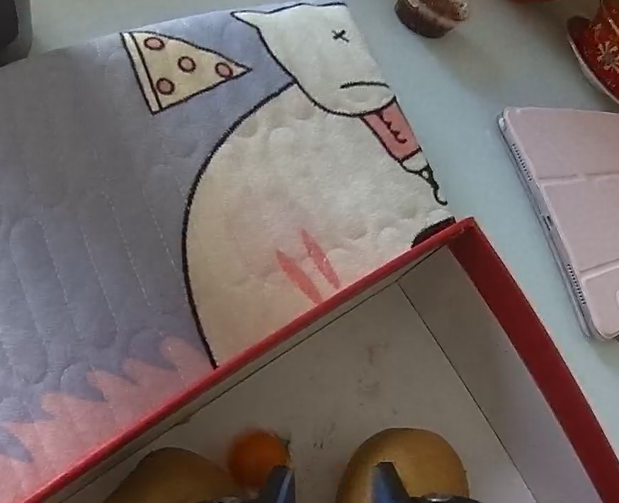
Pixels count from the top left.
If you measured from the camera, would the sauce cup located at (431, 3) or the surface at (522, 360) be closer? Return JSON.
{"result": "surface at (522, 360)"}

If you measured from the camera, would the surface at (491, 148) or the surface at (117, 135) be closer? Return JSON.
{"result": "surface at (117, 135)"}

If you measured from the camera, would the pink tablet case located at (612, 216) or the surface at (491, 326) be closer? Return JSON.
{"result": "surface at (491, 326)"}

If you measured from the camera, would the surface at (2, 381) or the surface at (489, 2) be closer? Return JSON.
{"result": "surface at (2, 381)"}

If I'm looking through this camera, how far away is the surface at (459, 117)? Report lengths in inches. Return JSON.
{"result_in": 14.0}

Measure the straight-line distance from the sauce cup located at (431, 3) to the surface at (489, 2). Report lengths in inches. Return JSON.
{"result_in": 4.9}

